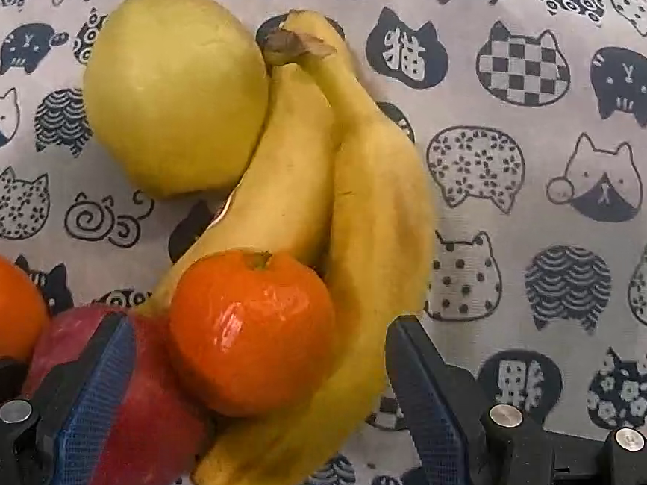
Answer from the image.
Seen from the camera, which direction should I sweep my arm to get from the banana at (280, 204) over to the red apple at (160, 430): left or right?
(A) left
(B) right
(A) left
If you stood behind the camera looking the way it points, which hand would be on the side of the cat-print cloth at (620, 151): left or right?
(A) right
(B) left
(A) right
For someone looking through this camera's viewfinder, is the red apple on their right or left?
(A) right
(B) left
(B) left
